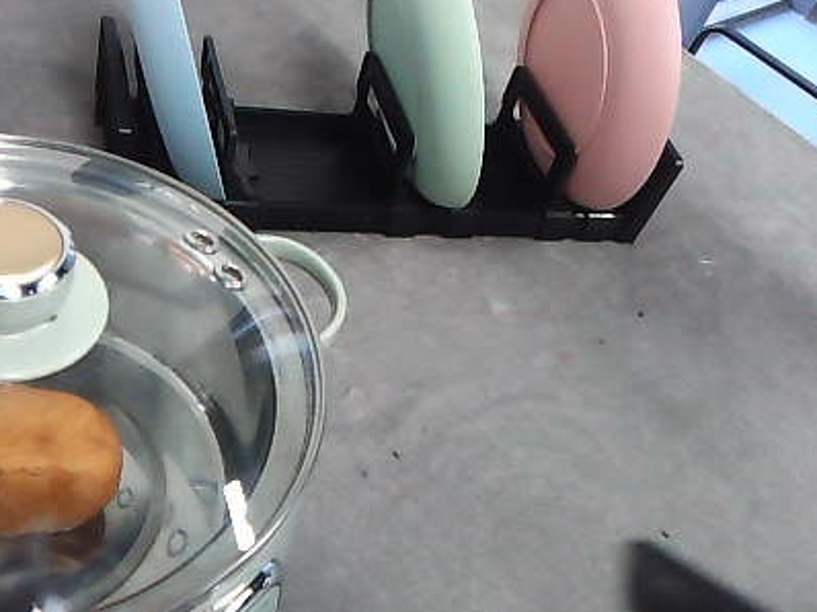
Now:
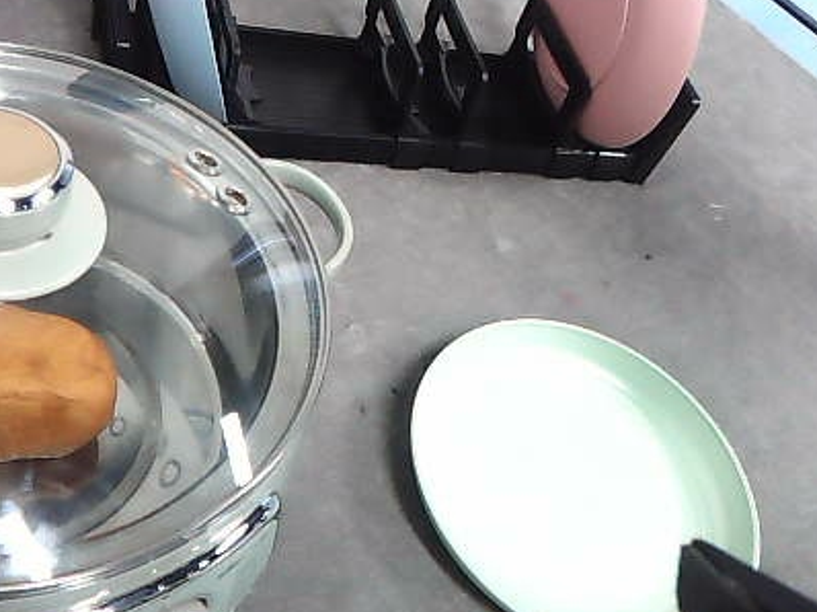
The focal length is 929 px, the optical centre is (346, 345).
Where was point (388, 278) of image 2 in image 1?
[387, 343]
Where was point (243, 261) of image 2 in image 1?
[241, 334]
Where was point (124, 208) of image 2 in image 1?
[126, 287]
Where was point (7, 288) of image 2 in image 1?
[14, 369]
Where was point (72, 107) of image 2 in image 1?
[75, 193]
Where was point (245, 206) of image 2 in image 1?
[241, 281]
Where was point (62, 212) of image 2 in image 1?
[66, 295]
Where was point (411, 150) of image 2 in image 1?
[405, 219]
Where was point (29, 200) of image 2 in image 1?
[35, 285]
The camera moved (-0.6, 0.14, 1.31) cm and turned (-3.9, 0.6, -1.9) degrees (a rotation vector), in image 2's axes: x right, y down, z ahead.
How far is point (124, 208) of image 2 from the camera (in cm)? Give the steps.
Match in image 1: (126, 287)
Lens distortion: small
Without the rotation = (126, 287) rotated by (3.9, -0.6, 1.9) degrees = (117, 215)
Disparity in x = 117 - 124 = -7 px, too small to triangulate
Estimated depth ≈ 43.4 cm
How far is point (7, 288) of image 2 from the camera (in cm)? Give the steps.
Match in image 1: (14, 369)
Lens distortion: small
Without the rotation = (14, 369) rotated by (3.9, -0.6, 1.9) degrees = (3, 294)
Disparity in y = 294 - 288 = 6 px, too small to triangulate
Estimated depth ≈ 29.3 cm
